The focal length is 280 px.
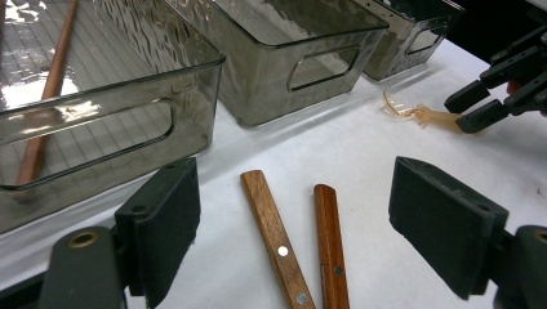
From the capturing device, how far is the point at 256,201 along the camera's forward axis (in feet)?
0.59

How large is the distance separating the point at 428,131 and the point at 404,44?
100mm

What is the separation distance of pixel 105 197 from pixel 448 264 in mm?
174

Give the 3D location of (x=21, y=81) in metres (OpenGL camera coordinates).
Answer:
(-0.188, 0.054, -0.207)

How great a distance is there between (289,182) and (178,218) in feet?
0.44

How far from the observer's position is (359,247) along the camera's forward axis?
0.19m

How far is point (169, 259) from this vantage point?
0.07 m

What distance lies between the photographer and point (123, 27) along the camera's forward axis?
271mm

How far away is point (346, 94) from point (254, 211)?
0.19 m

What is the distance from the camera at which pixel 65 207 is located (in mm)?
153

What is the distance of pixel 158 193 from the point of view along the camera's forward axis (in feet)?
0.24

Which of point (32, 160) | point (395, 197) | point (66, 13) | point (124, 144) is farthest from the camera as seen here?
point (66, 13)

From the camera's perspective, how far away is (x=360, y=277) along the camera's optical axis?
17.3 cm

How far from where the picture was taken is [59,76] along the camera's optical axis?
0.704 ft

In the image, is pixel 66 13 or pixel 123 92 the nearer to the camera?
pixel 123 92

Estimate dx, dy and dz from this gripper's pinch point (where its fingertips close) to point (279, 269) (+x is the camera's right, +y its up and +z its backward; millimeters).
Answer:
(-7, -58, -42)

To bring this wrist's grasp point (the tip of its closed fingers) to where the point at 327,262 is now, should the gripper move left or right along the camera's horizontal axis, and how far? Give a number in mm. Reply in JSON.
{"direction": "right", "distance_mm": 21}

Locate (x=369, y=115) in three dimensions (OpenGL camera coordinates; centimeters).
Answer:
(10.1, 4.0, -29.0)

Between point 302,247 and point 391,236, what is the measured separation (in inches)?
2.74

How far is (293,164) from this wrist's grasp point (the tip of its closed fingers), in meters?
0.11

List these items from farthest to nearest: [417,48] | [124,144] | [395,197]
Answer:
1. [417,48]
2. [124,144]
3. [395,197]

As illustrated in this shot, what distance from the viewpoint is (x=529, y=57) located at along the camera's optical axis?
0.888 feet

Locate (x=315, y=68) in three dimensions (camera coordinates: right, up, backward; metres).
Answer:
(0.049, 0.097, -0.315)

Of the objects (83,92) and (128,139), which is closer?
(83,92)

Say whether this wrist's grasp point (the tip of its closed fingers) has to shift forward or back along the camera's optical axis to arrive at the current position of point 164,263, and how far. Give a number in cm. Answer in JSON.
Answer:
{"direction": "back", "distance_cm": 4.2}

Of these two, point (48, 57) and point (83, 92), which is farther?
point (48, 57)

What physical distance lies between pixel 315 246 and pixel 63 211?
0.15m
